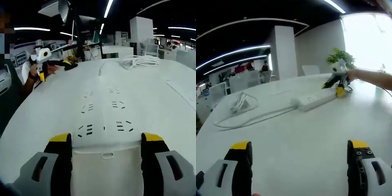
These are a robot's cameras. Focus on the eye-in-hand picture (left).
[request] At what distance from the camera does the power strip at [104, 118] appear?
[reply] 11.8 cm.
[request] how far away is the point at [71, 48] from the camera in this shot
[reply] 78.4 cm.
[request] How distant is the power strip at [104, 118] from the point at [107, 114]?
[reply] 0.9 cm.
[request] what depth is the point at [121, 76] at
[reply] 30.1 cm.
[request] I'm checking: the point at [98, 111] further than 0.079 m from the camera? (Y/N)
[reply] Y.
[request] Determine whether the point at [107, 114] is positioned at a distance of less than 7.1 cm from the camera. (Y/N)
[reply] N.
